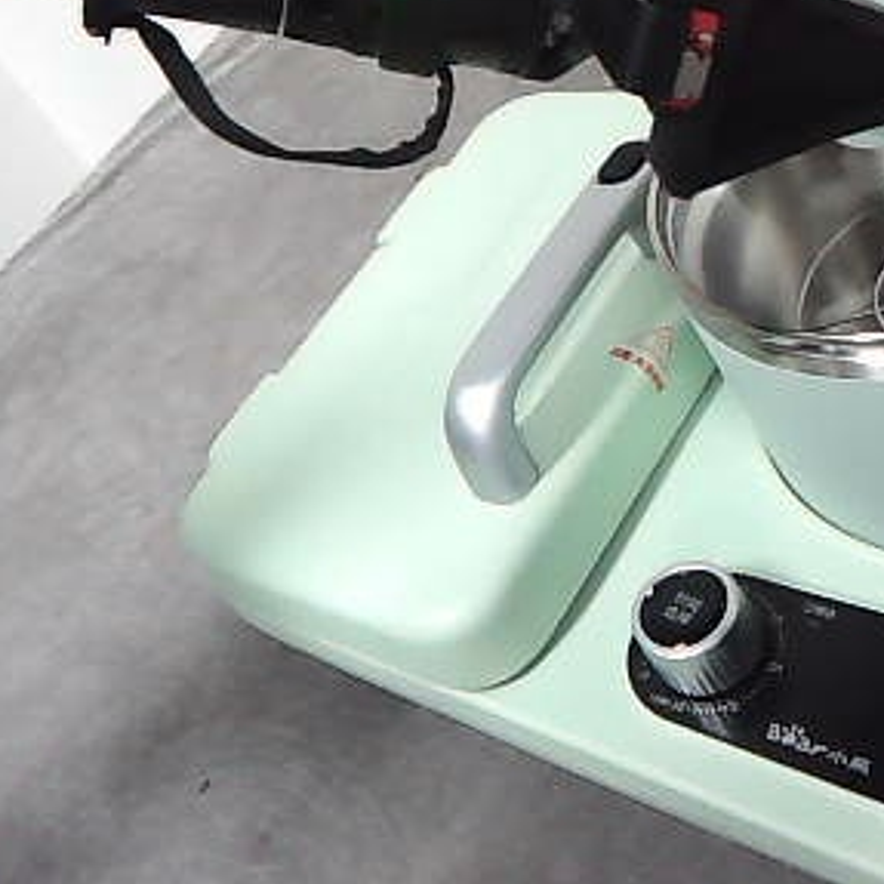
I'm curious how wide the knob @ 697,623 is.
3.4cm
